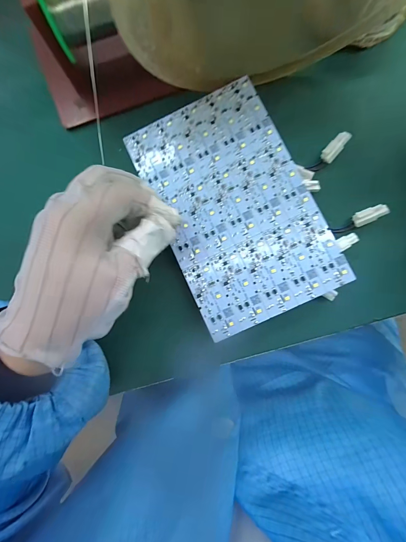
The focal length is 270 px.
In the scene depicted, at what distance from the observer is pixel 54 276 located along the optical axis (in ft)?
0.45

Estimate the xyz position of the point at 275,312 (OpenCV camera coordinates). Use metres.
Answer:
(0.057, 0.032, 0.211)

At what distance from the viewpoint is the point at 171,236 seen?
184 mm

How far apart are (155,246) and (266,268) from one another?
0.09 meters

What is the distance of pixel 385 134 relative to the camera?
0.26 meters

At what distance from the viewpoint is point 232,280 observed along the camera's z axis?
8.54 inches

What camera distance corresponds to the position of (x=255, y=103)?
0.744 ft

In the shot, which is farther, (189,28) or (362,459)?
(189,28)

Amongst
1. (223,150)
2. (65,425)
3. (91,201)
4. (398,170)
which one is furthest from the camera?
(398,170)

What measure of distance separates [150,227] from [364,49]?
0.28 meters

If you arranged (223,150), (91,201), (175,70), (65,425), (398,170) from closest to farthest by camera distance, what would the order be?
1. (91,201)
2. (65,425)
3. (175,70)
4. (223,150)
5. (398,170)

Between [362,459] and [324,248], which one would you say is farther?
[324,248]

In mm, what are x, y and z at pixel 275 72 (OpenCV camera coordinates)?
(63, -174, 235)

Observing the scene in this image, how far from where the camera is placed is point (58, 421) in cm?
16.9

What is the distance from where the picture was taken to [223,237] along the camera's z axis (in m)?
0.22

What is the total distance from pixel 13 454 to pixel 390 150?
37.3 centimetres

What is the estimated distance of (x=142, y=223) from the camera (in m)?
0.17

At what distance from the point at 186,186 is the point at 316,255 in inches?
4.70

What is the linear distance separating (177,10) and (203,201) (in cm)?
12.3

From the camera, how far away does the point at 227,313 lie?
21.5cm

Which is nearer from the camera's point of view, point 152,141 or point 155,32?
point 155,32

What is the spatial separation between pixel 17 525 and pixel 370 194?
0.39 metres

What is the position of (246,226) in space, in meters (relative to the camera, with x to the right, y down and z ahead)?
(0.036, -0.036, 0.219)
